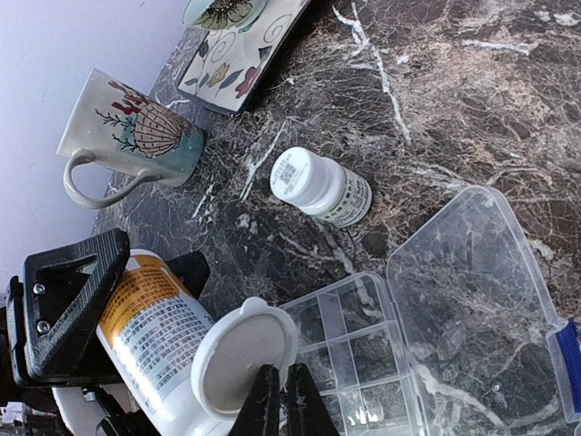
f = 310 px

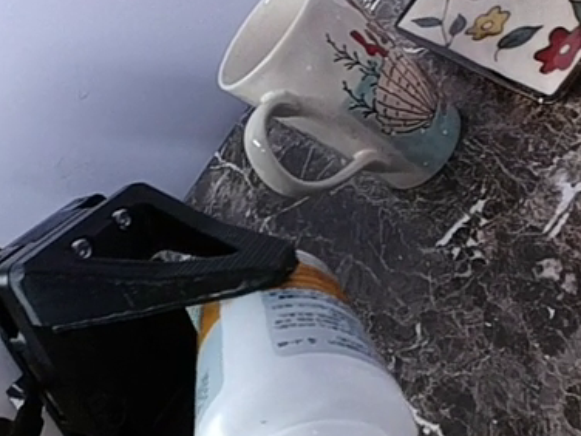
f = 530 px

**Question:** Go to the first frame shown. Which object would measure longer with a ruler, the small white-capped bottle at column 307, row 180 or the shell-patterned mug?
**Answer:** the shell-patterned mug

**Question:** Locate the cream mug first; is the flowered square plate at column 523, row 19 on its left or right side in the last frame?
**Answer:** right

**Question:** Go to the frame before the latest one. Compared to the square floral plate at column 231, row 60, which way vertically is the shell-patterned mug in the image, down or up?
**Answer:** down

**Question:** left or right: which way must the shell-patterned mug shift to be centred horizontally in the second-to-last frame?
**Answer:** right

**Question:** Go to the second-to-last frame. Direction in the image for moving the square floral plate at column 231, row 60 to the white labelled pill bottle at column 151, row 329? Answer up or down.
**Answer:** down

